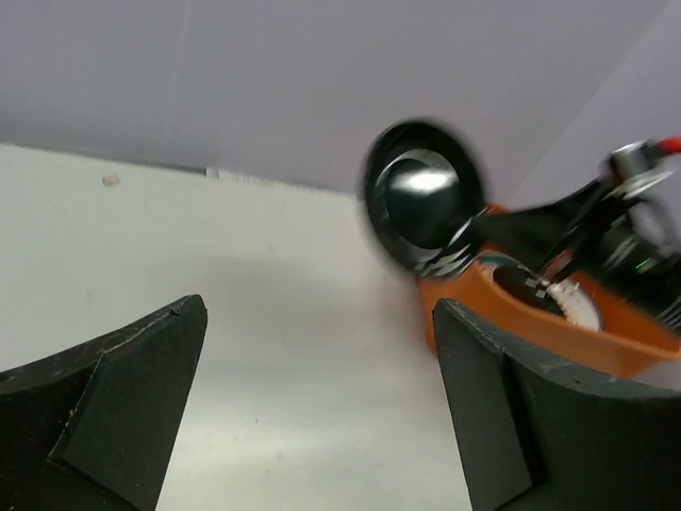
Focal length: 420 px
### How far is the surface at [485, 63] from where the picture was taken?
Roughly 77.5 cm.

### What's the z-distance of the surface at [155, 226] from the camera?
Roughly 61.0 cm.

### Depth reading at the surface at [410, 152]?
Roughly 38.5 cm.

